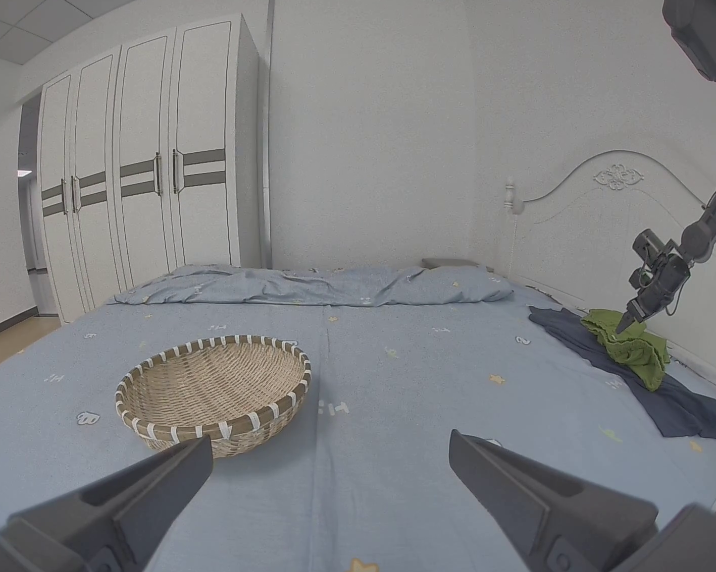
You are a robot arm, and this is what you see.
**does the spot at (346, 70) sit further than 70 cm away from the lens
A. No
B. Yes**
B. Yes

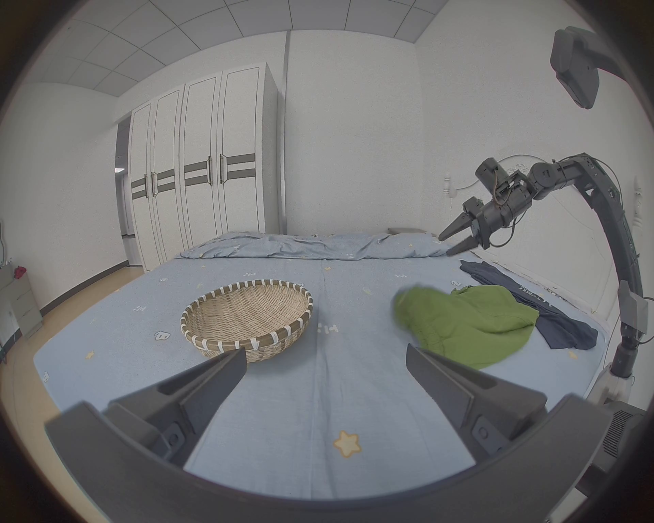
**does the spot at (435, 181) sit further than 67 cm away from the lens
A. Yes
B. No**
A. Yes

